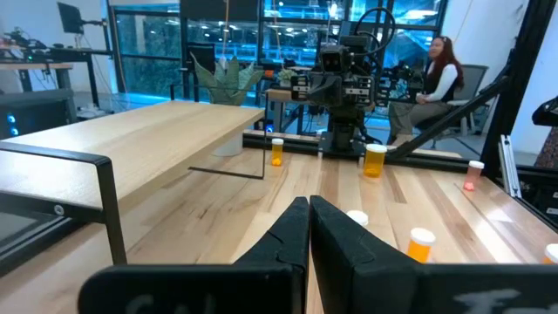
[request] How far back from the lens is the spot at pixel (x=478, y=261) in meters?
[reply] 0.385 m
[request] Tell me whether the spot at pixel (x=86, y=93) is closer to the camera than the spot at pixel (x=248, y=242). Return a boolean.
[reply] False
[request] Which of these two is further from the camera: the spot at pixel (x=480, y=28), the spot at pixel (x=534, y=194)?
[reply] The spot at pixel (x=480, y=28)
